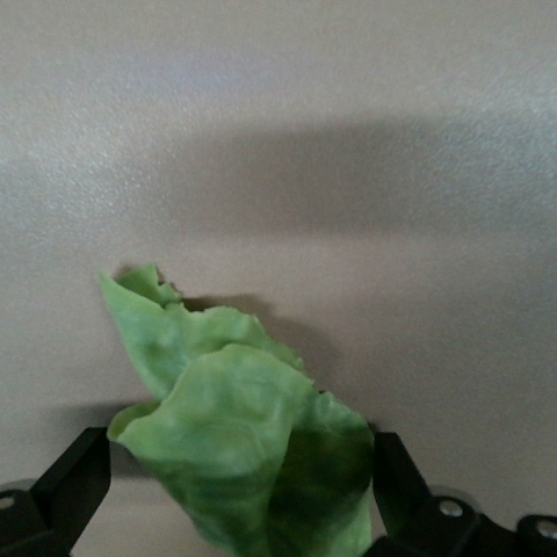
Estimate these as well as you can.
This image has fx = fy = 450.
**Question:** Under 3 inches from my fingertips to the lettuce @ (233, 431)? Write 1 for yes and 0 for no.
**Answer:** 1

